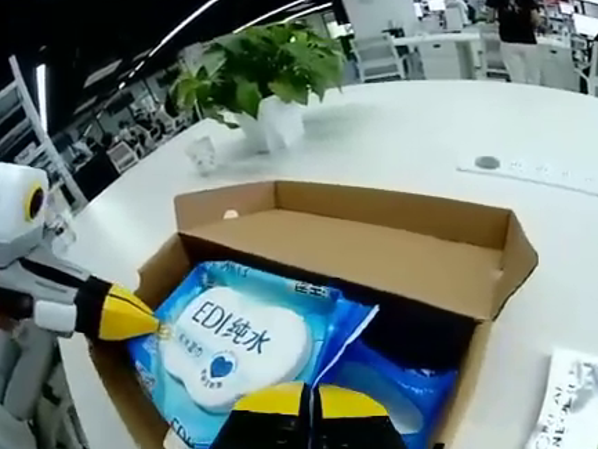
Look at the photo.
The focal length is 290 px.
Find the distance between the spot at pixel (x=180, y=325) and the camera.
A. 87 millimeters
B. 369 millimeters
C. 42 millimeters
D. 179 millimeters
D.

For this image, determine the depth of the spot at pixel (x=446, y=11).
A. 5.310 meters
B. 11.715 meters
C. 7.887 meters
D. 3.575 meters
D.

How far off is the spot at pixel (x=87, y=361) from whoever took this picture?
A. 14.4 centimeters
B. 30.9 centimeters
B.

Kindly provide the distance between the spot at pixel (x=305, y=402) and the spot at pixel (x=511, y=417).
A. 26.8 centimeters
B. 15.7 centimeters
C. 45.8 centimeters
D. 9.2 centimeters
B.

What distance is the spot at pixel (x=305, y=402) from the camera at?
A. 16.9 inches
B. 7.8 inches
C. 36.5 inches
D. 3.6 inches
D.

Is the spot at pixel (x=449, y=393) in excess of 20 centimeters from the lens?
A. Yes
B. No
B.

